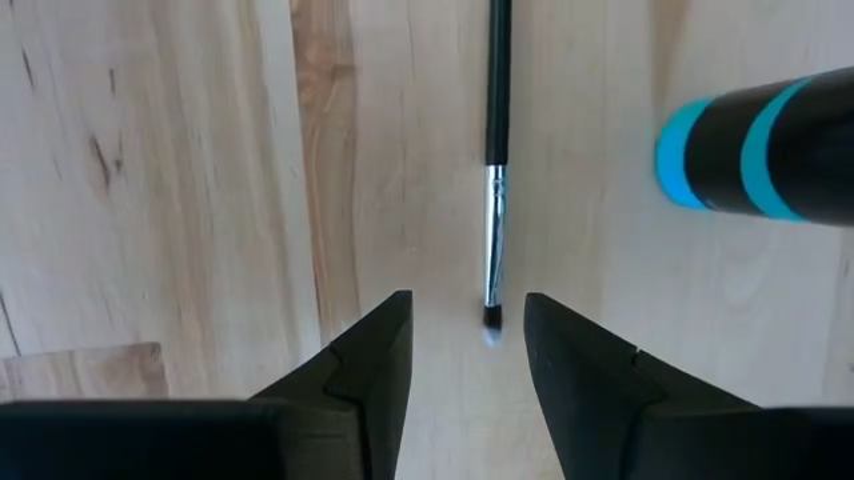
If the goal is to move the gripper toward the teal-and-black paint bottle at (754, 159), is the correct sideways direction left or right? Answer: right
The teal-and-black paint bottle at (754, 159) is fixed in place; which horizontal direction should the thin dark-handled paintbrush at (497, 159) be shifted to reach it? Answer: right
Quick one: down or up in the image to get the gripper clear of the thin dark-handled paintbrush at (497, 159)? Answer: down
